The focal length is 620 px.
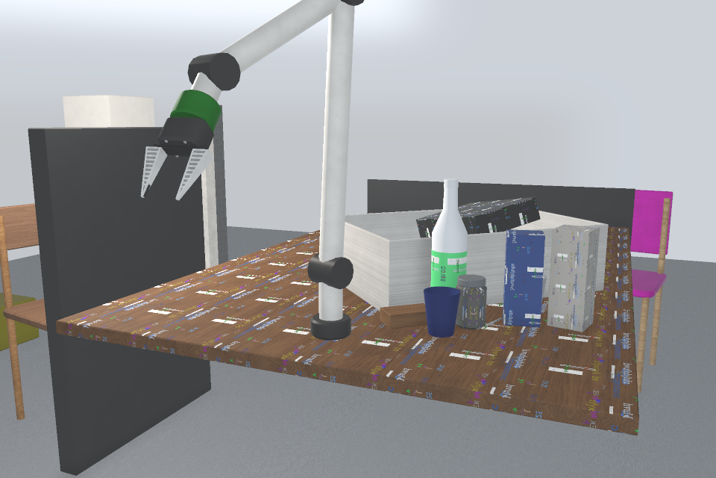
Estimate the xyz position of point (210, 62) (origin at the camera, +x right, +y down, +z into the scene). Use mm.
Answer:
(-242, -290, 1017)

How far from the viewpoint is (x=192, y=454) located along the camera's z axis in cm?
221.0

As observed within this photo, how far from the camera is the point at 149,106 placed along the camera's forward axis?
3.586 m

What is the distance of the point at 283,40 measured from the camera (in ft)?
3.594

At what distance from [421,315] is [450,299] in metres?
0.110

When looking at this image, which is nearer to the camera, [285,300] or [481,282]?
[481,282]

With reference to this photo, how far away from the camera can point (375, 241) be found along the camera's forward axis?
139.7 centimetres

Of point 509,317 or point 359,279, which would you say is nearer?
point 509,317

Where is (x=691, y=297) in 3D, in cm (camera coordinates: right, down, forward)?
(227.3, 39.9, 421.1)

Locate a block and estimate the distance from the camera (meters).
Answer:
[403, 316], 1.280 meters

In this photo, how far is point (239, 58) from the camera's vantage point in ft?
3.462

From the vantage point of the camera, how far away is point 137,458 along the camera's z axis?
218.5cm

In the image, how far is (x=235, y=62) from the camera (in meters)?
1.050

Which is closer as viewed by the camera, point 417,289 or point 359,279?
point 417,289

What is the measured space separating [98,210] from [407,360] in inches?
55.17

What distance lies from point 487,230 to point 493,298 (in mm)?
161

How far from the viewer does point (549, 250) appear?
1.489m

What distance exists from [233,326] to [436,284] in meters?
0.437
